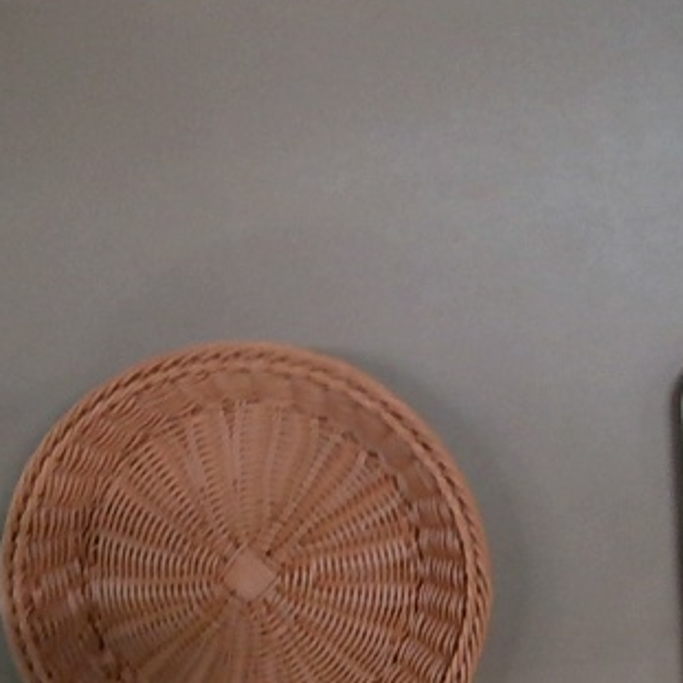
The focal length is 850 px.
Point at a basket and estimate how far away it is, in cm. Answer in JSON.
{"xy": [249, 567], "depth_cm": 54.8}
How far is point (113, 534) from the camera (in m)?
0.549
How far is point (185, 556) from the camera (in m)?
0.550
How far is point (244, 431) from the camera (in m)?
0.538
